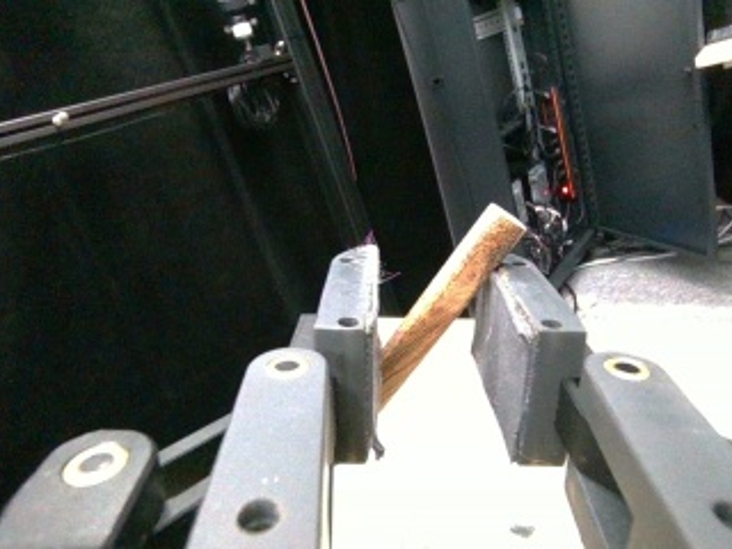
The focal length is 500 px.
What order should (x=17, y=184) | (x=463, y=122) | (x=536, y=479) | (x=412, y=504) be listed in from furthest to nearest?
(x=463, y=122) > (x=17, y=184) > (x=412, y=504) > (x=536, y=479)

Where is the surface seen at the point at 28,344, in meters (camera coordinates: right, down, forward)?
(-0.637, 0.132, 0.962)

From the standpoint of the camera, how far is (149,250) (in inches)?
44.77

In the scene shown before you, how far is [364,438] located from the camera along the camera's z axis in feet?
0.262

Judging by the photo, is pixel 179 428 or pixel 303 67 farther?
pixel 303 67

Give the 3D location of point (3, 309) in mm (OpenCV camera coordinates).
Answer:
(-664, 65, 934)

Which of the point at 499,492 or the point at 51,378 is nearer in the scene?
the point at 499,492

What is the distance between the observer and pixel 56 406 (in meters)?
0.992

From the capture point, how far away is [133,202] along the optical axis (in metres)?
1.109

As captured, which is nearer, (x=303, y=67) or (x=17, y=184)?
(x=17, y=184)

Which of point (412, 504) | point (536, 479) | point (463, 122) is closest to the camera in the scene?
point (536, 479)

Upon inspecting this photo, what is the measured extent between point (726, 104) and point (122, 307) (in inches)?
74.53

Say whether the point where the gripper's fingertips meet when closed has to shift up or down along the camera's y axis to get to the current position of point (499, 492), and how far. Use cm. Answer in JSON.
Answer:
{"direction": "down", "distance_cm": 15.3}

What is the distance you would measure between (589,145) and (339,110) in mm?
977

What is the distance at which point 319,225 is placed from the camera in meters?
1.531

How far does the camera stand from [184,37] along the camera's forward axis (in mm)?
1219

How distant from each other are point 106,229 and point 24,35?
0.394 m

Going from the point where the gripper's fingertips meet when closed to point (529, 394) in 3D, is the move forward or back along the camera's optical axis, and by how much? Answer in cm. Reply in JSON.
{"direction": "back", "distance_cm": 3.3}

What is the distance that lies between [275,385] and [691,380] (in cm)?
44.1

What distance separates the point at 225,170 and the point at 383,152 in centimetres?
46.8

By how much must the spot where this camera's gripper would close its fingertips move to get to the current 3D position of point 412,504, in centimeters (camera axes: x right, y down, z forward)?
(2.4, 17.6, 28.0)

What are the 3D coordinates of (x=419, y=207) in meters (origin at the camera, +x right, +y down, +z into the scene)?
(0.168, -0.209, 1.536)

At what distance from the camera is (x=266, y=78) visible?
1.369 metres

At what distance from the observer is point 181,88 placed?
1160 mm

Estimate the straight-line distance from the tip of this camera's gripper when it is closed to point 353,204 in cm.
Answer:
143.7

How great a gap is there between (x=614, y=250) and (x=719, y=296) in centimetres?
52.0

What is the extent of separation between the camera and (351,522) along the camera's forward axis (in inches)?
15.64
